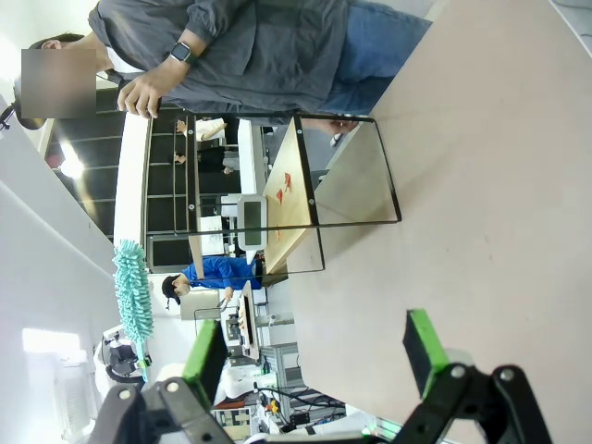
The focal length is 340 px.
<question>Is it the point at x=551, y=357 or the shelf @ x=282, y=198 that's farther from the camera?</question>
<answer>shelf @ x=282, y=198</answer>
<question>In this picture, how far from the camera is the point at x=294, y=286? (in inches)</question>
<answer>47.6</answer>
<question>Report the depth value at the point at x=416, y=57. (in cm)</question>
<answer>44.8</answer>
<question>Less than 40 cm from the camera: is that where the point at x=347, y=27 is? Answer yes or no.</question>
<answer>No</answer>
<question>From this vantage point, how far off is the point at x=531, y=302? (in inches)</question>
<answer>11.4</answer>
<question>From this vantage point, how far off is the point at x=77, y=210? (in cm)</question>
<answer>311.8</answer>
